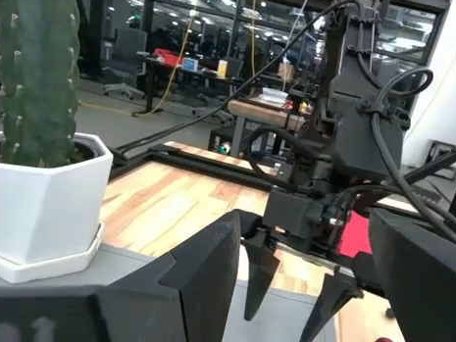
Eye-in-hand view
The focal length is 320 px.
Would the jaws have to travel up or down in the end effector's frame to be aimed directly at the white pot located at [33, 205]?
down
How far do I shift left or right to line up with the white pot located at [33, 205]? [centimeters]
left 24.9 centimetres
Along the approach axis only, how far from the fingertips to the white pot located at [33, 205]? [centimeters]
around 18.3 centimetres
